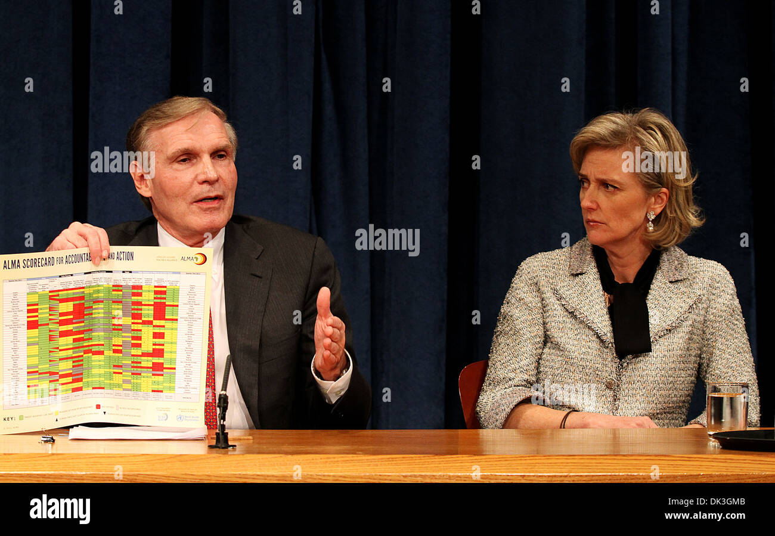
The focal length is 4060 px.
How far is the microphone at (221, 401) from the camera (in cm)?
520.5
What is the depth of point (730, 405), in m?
5.266
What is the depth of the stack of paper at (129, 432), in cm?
523.5
